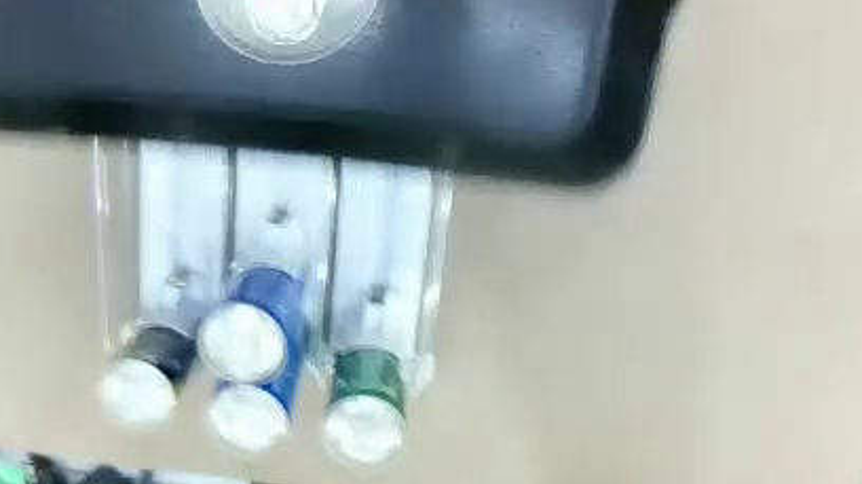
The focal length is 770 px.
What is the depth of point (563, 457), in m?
0.635
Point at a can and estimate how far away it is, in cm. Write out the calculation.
Pixel: (246, 339)
Edge pixels: (226, 302), (287, 351)
Size in the image = sqrt((287 - 226)^2 + (351 - 302)^2) = 78 px
Physical size: about 4.5 cm
Distance from the camera = focal length * physical size / size in the image = 770 * 4.5 / 78 = 44.4 cm
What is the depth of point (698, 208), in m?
0.551
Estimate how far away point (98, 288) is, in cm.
58.0
